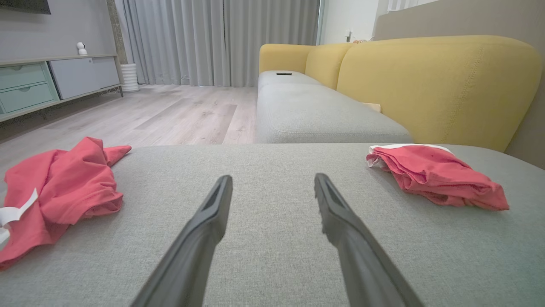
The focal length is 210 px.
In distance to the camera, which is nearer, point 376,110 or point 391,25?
point 376,110

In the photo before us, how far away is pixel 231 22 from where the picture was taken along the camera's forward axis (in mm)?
3302

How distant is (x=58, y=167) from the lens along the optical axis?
10.80 inches

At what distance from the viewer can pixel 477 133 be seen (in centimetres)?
68.5

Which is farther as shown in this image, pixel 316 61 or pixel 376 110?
pixel 316 61

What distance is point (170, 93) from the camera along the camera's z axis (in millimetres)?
2932

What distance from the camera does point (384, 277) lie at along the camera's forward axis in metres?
0.055

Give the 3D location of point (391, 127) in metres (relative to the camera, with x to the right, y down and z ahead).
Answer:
(0.450, -0.133, 0.781)

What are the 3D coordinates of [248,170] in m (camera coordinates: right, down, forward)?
(-0.044, 0.014, 0.381)

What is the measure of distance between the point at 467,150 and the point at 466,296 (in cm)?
50.1

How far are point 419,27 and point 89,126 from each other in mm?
2481

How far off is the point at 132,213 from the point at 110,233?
3.5 centimetres

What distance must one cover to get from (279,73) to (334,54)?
24.65 inches

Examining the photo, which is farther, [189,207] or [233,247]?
[189,207]

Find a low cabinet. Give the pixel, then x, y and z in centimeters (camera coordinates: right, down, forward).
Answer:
(51, 81), at (-185.1, -68.4, 163.7)

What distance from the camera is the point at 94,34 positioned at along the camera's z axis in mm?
2526

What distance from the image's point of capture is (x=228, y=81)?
3.706m

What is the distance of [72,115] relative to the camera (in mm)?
1884
